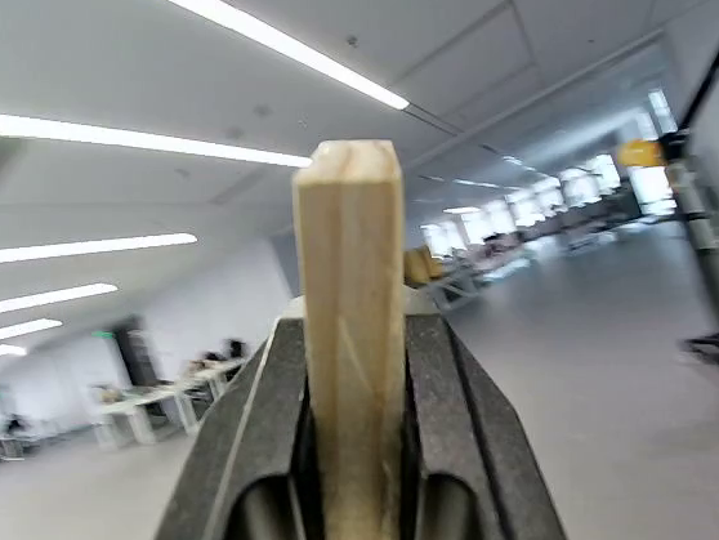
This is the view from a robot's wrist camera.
Find the distance between point x=287, y=369 and point x=379, y=155. I need it in centimeters. A rough figure will do.
Answer: 4
What's the distance to point x=267, y=349 from the camera position? I need it in centimeters. A rough figure will do.
Answer: 7
what is distance of point x=458, y=380 to the camera
I need it in centimeters. A rough figure will do.
Answer: 6
How far is point x=425, y=331 from where the picture was taken? I need it in centimeters. A rough figure will do.
Answer: 7
At what distance from the camera does point x=418, y=344 appear? I need it in centimeters. A rough figure will do.
Answer: 7
please estimate depth for point x=287, y=369
I need it in centimeters. A rough figure will do.
Answer: 7
How far away does point x=405, y=395 sit from the point where this was shot? I need it in centimeters. A rough figure will do.
Answer: 6
Calculate the distance from point x=405, y=395 to point x=418, y=344. I need it in centimeters. A rough figure will do.
Answer: 1
